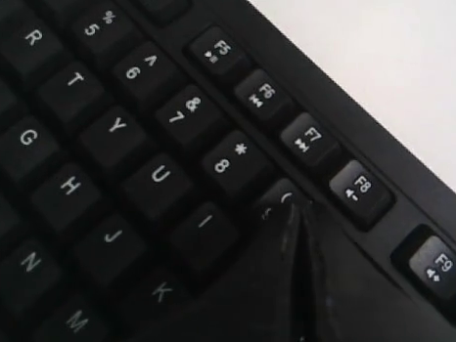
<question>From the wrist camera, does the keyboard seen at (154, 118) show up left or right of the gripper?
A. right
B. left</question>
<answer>B</answer>
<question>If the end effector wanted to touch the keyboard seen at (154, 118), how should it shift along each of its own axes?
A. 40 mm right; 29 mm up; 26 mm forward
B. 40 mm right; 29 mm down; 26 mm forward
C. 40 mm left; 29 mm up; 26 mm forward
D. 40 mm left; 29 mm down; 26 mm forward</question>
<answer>C</answer>
